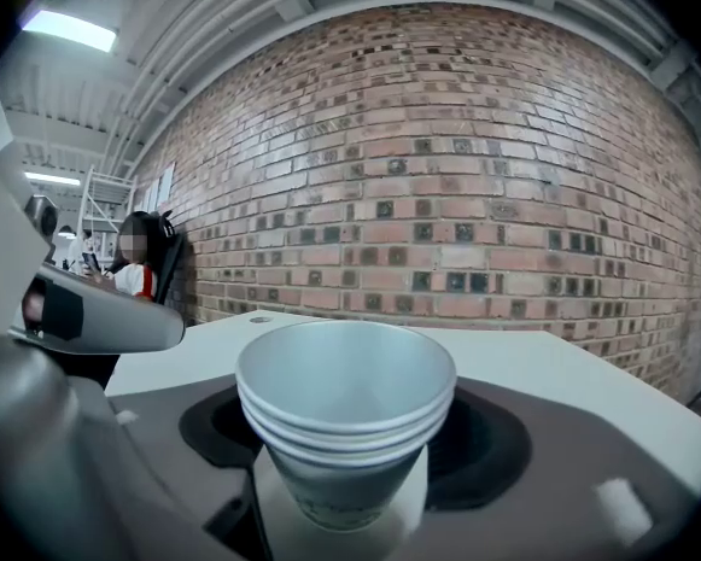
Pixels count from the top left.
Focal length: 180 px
Query: Need to know the nearer one: the spot at [401, 173] or the spot at [298, 209].
Result: the spot at [401, 173]
Query: From where this photo was taken, how far away is the spot at [345, 135]? A rough figure will do.
Result: 438 millimeters
Query: Estimate how far from the lens the spot at [266, 284] is. A rough figure will do.
Result: 534 millimeters
Query: depth from camera for the spot at [327, 244]
A rough figure will do.
Result: 467 millimeters
Query: Compare the spot at [279, 273] with the spot at [459, 286]: which one is closer to the camera?
Result: the spot at [459, 286]
